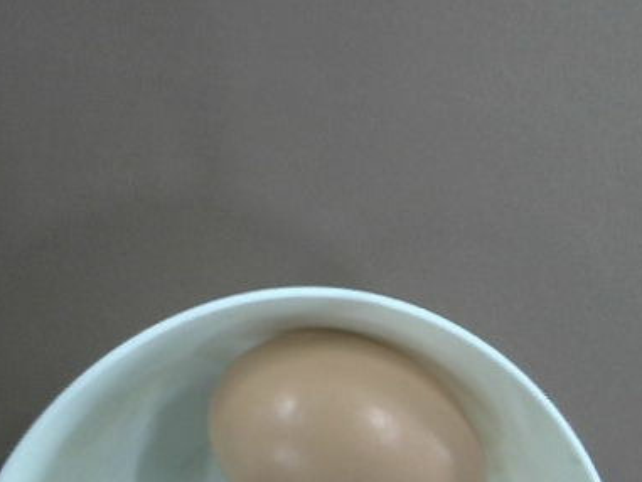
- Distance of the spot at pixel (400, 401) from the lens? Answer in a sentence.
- It's 15.7 centimetres away.
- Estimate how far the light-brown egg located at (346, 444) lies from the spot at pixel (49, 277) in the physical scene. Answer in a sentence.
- That's roughly 8.0 centimetres.
